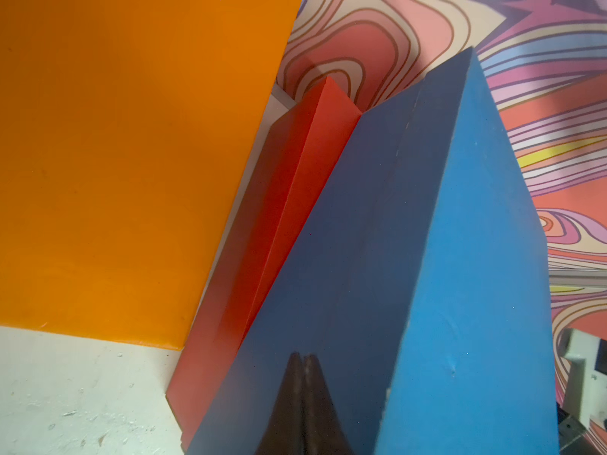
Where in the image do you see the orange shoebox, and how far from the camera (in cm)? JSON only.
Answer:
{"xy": [92, 157], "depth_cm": 14.1}

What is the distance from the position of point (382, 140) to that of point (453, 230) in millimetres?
107

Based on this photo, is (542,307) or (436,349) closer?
(436,349)

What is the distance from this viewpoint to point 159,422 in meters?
0.246

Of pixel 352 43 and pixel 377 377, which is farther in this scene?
pixel 352 43

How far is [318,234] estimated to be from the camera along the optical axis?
0.200 meters

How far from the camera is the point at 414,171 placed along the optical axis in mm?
162

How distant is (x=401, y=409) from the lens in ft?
0.318

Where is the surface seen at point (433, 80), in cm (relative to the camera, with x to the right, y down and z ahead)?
(10.9, -11.6, 21.4)

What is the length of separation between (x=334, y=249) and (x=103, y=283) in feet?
0.447

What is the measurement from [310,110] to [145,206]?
18.4 cm

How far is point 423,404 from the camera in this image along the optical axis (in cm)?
10.5

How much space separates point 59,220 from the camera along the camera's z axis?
0.130 metres

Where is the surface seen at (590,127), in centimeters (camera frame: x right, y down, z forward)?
(38.7, -12.6, 34.6)

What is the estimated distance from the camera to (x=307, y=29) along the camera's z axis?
323mm

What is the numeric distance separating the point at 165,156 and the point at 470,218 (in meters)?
0.195

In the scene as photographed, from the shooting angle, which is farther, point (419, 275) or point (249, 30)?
point (249, 30)

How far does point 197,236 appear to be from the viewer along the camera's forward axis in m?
0.172
